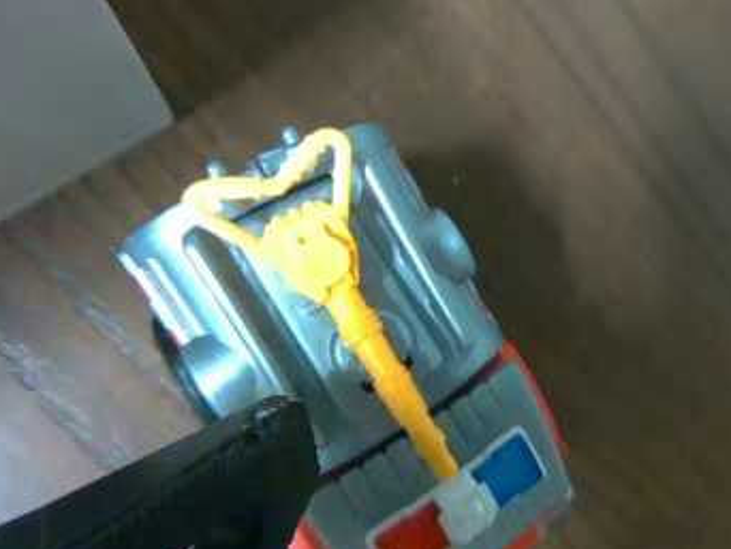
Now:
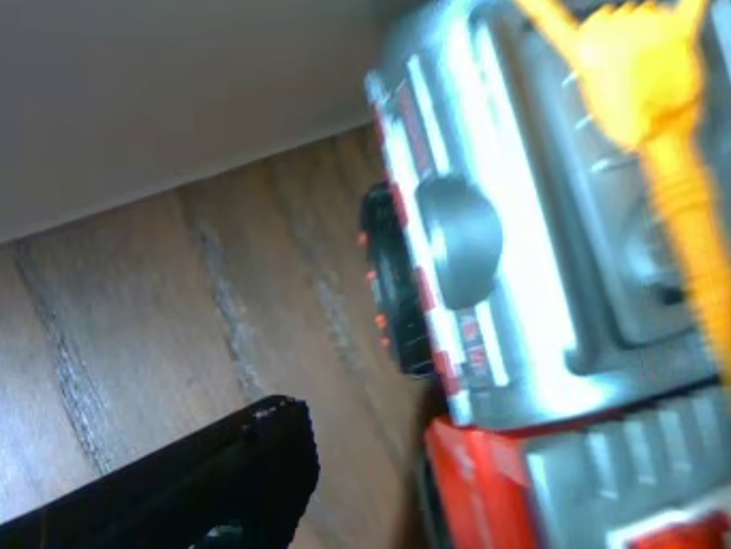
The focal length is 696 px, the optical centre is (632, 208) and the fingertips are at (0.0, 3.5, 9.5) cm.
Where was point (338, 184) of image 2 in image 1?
[80, 228]
